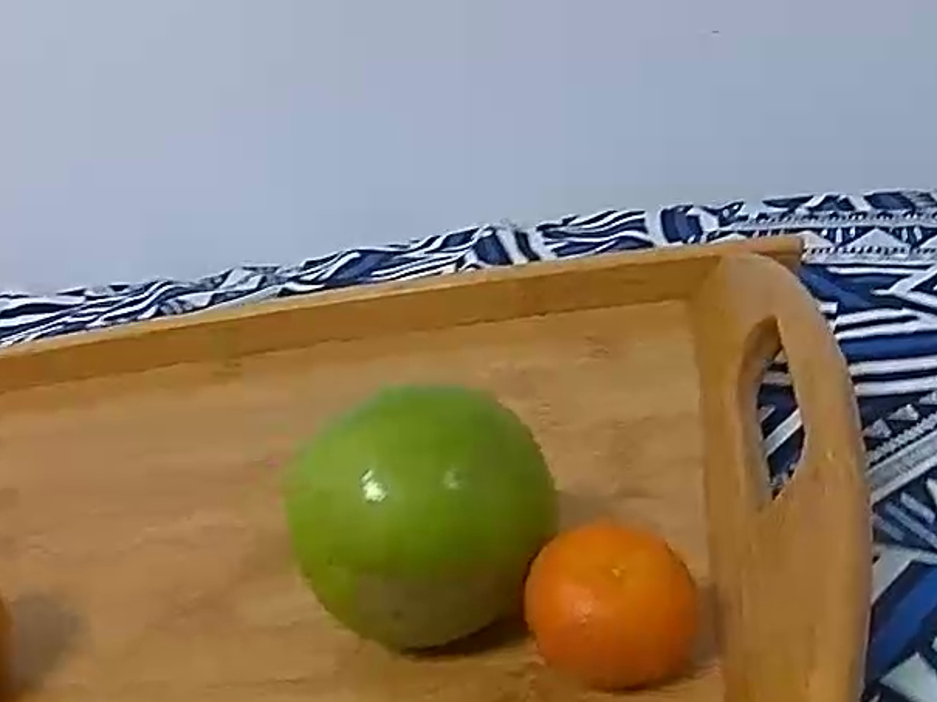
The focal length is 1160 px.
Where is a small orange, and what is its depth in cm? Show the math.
Location: (606, 592)
Endpoints: (524, 604), (699, 604)
Apparent size = 699 − 524 = 175 px
Physical size ≈ 3.6 cm
Distance = focal length × physical size / apparent size = 1160 × 3.6 / 175 = 23.9 cm
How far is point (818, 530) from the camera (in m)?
0.232
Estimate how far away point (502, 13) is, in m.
0.566
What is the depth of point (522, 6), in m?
0.564
